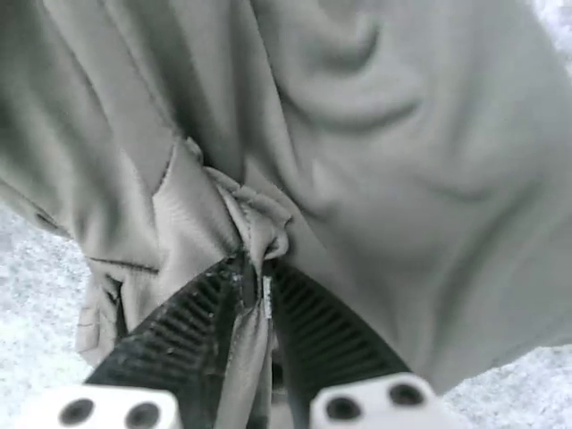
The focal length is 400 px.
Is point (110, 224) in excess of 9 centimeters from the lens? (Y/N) Y
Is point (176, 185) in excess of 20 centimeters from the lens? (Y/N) N
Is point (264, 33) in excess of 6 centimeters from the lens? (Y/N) Y
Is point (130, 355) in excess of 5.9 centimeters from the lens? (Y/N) Y
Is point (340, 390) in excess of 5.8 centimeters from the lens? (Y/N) Y
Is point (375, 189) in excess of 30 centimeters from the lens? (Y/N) N
